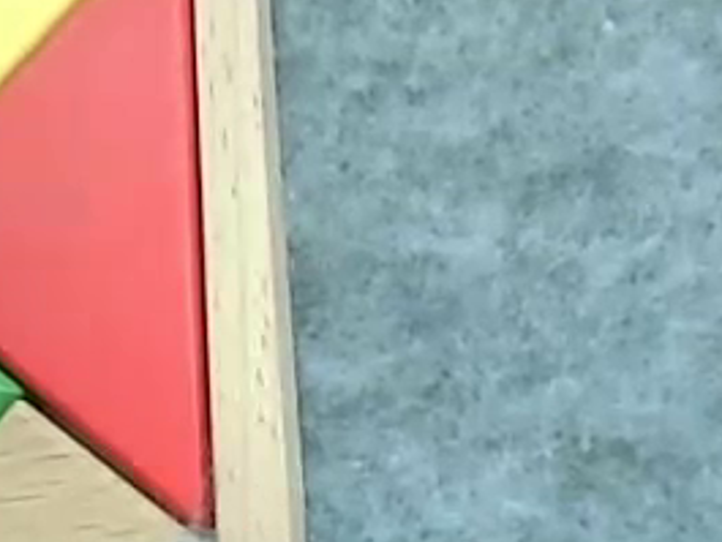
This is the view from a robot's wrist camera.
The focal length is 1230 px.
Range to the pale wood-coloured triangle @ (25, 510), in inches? 6 inches
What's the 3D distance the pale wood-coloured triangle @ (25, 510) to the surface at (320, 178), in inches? 2 inches
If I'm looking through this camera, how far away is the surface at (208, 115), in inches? 7 inches
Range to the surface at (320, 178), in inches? 7 inches
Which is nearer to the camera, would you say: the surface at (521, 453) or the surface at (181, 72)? The surface at (521, 453)
